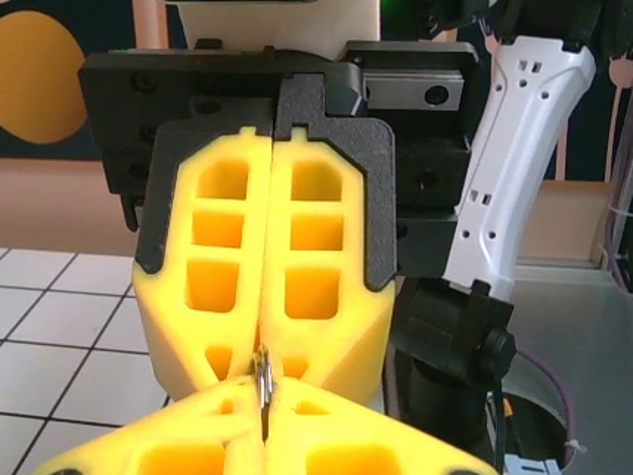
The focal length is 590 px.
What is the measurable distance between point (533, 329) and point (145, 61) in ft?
1.993

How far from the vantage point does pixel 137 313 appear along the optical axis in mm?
656

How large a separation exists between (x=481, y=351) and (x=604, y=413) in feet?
0.625

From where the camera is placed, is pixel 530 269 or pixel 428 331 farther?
pixel 530 269

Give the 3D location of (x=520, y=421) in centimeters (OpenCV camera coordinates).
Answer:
(17.7, 16.1, 54.7)

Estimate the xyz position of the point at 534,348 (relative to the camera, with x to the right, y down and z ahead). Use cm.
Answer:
(22.2, 11.3, 63.6)

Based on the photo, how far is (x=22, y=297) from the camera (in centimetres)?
67.4

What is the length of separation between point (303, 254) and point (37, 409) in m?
0.502

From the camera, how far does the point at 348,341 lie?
106mm

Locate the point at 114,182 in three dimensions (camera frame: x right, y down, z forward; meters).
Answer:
(-0.057, -0.016, 0.160)

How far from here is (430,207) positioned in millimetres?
170

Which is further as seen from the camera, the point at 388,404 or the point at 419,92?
the point at 388,404

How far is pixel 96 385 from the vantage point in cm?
55.0

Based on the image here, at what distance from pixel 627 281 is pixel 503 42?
416 mm

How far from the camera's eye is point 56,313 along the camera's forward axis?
0.647m

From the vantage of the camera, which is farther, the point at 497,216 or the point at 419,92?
the point at 497,216

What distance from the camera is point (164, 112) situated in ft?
0.474

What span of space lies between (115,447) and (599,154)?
0.767 metres

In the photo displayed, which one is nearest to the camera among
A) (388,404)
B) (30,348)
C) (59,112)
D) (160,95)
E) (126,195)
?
(160,95)

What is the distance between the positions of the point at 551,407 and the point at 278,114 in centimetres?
51.6

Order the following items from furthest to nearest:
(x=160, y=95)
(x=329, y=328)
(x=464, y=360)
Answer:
1. (x=464, y=360)
2. (x=160, y=95)
3. (x=329, y=328)

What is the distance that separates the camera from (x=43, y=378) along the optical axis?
1.817ft

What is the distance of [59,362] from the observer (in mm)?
577
